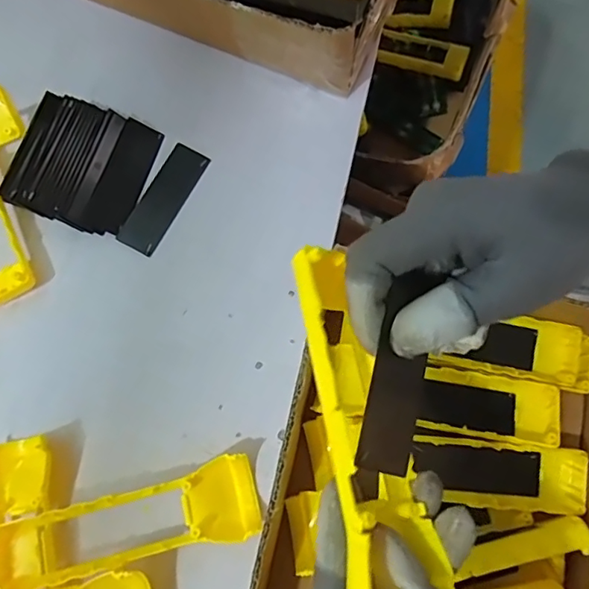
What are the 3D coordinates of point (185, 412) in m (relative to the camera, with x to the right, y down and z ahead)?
(-0.077, 0.083, 0.370)

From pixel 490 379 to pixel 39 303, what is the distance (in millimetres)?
333

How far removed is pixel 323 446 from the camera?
0.385 m

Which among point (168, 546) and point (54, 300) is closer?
point (168, 546)

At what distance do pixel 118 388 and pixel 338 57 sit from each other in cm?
28.8

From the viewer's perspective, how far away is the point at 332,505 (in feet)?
0.717

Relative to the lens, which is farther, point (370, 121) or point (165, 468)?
point (370, 121)

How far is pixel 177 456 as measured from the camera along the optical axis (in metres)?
0.363

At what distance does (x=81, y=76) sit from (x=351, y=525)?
41.8 cm

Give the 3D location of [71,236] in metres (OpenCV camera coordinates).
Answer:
(-0.172, -0.044, 0.404)

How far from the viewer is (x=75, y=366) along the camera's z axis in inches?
14.94

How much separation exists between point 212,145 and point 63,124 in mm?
115

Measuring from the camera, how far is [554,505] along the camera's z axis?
1.154ft

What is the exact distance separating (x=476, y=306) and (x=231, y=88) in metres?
0.320

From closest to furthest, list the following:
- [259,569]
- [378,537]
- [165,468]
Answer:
[378,537]
[259,569]
[165,468]

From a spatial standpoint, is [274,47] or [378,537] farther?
[274,47]

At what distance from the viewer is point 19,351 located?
15.20 inches

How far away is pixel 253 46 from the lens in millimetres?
409

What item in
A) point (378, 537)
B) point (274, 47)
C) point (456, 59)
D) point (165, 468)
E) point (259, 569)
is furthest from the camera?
point (456, 59)

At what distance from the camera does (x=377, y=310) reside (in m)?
0.214

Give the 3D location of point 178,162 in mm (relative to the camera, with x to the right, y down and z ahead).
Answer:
(-93, -106, 421)

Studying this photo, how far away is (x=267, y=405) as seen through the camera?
1.222 feet

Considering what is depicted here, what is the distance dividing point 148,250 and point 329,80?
0.195 metres
